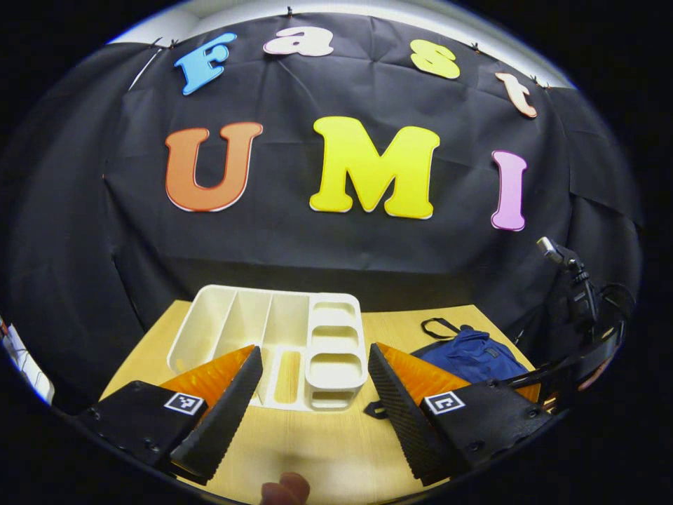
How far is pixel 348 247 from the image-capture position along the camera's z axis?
61.0 centimetres

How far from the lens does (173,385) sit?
0.220 feet

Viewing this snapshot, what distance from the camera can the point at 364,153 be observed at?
1.734 feet

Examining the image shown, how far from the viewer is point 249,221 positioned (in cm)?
56.3

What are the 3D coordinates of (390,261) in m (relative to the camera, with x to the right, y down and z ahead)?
(0.157, 0.031, 0.635)

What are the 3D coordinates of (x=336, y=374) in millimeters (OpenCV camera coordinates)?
(4, 225, 313)

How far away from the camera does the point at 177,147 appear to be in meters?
0.467

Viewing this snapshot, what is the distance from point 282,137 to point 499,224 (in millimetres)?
726

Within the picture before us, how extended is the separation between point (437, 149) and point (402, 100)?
196 mm

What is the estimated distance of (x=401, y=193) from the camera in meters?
0.569

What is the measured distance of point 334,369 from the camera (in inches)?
12.72

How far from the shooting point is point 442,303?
0.720m

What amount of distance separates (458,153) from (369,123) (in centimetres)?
27.7

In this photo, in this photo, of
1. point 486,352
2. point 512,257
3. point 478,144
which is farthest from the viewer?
point 512,257

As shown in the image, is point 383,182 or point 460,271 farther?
point 460,271

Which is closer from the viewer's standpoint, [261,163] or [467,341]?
[467,341]

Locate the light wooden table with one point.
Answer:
(322, 449)

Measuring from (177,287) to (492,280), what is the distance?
1.145m
